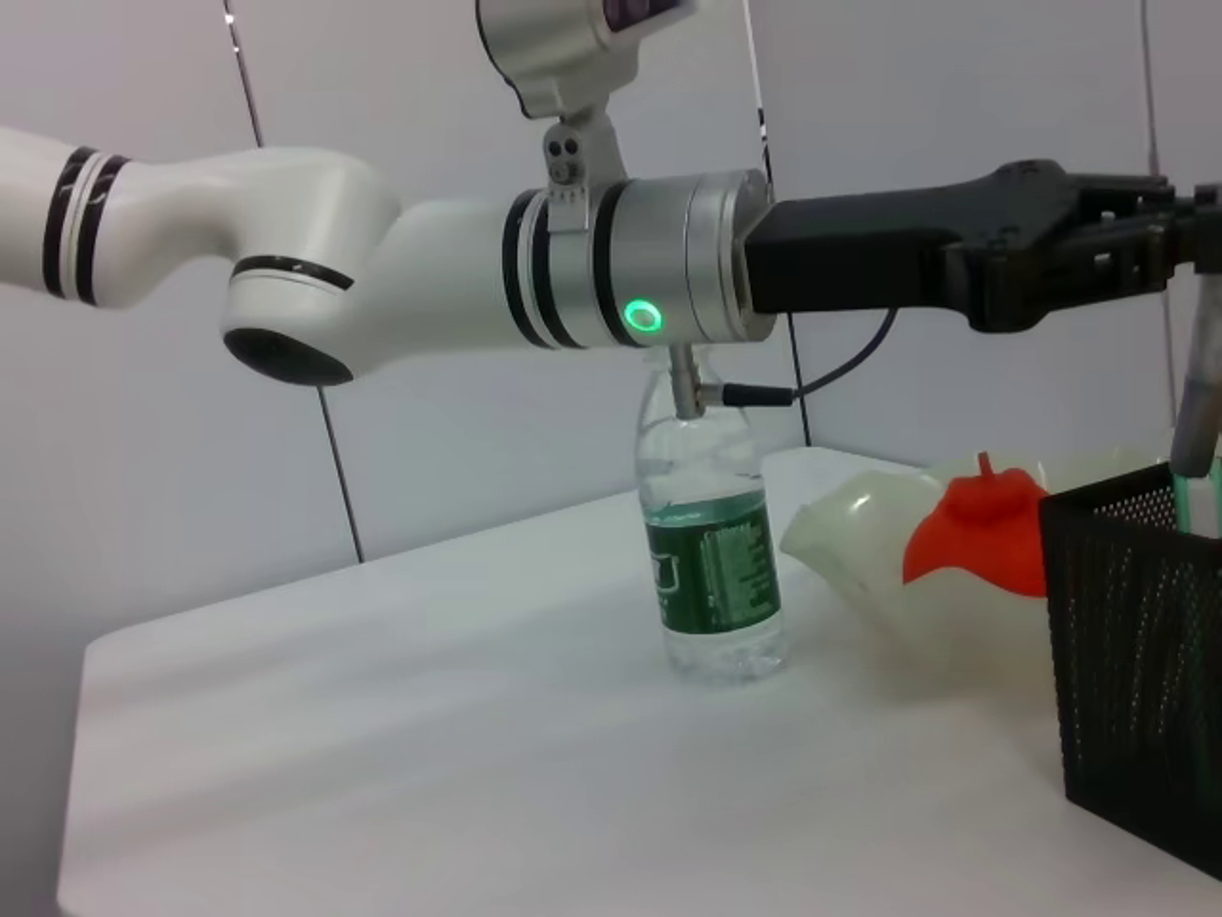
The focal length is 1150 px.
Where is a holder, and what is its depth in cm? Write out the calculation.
Location: (1148, 652)
Endpoints: (1131, 472), (1131, 831)
Apparent size = 831 - 472 = 359 px
Actual size: about 11.9 cm
Depth = focal length * actual size / apparent size = 1150 * 11.9 / 359 = 38.1 cm
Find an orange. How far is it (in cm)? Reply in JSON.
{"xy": [972, 532], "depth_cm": 54.5}
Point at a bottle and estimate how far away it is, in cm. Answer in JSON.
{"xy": [711, 556], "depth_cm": 53.2}
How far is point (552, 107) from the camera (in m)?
0.389
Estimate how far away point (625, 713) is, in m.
0.543
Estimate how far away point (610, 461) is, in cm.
96.5
